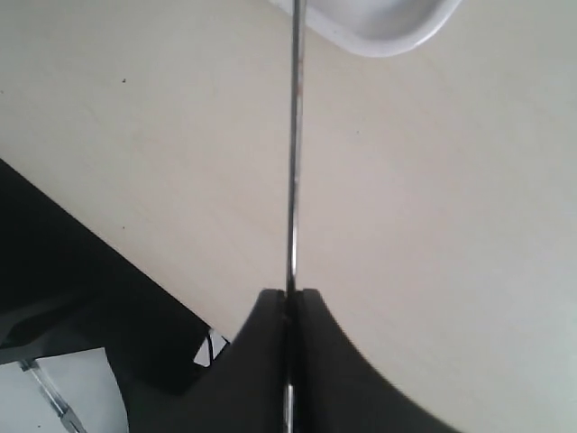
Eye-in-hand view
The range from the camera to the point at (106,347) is 15.1 inches.
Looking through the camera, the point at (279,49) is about 8.0 inches away.
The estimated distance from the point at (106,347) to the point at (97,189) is 7.6 inches.
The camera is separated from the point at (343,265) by 9.3 inches.
